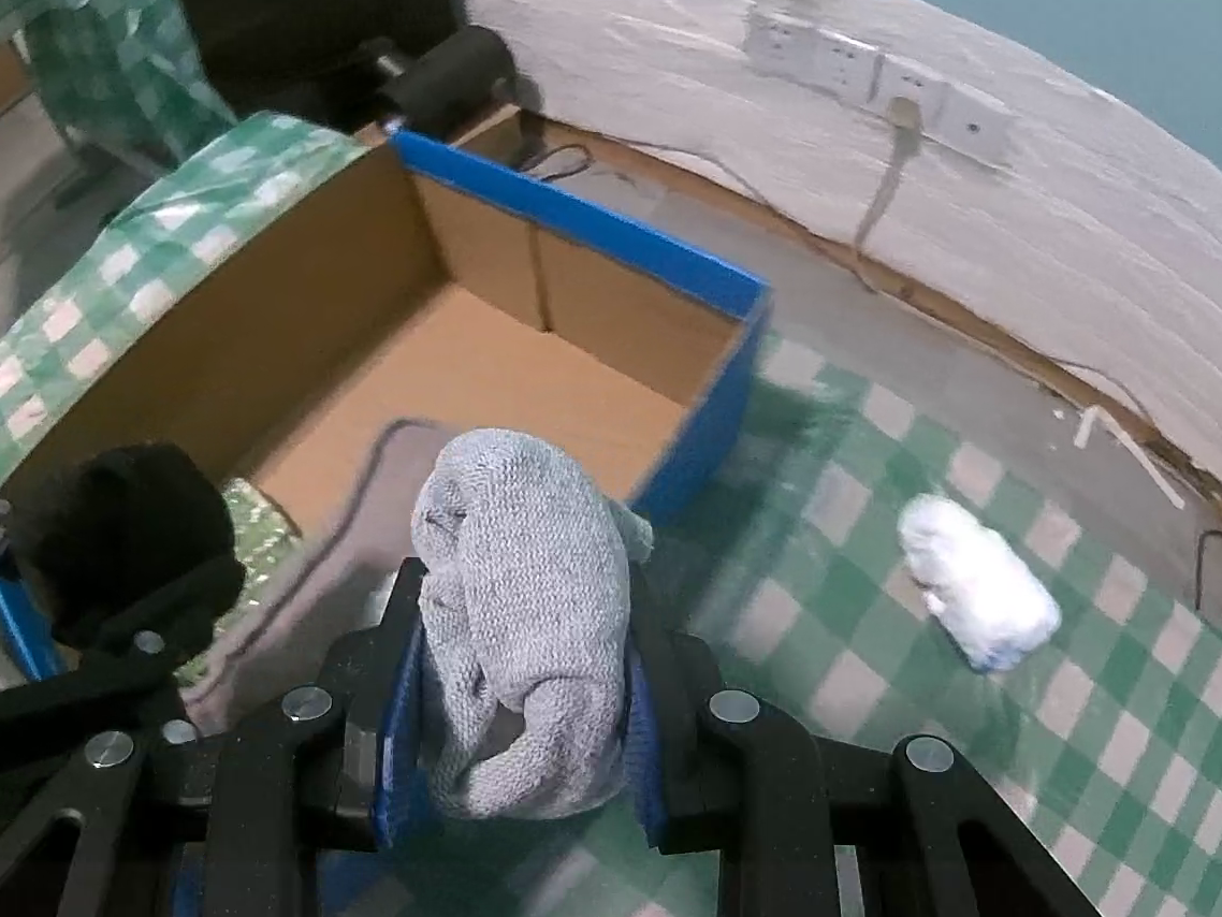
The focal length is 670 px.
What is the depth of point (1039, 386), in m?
0.715
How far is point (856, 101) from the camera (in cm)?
66.7
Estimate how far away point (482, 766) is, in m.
0.092
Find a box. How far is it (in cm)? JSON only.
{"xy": [437, 284], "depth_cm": 42.2}
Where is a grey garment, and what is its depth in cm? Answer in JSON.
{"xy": [526, 551], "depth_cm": 9.8}
